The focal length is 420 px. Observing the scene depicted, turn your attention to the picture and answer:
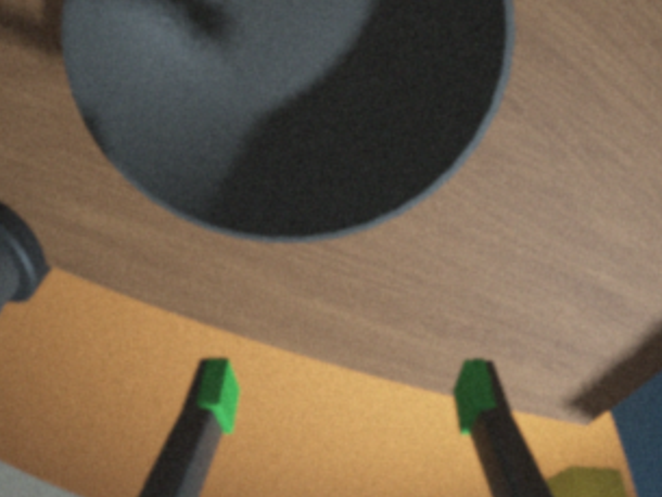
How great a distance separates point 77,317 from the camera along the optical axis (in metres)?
1.325

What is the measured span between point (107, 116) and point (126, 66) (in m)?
0.023

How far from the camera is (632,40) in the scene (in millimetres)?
149

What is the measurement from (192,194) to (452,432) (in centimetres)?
182.3

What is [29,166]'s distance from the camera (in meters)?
0.212

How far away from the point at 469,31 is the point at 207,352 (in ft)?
4.631

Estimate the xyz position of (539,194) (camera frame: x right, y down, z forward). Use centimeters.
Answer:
(11.4, -3.1, 20.9)

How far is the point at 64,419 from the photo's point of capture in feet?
6.302

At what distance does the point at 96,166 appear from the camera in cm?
21.2

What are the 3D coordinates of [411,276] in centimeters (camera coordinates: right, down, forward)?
(4.9, 1.7, 25.1)

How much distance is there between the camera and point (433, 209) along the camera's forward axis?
22.1 centimetres

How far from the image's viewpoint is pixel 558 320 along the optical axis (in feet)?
0.883

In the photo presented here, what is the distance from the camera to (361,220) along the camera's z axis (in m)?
0.168
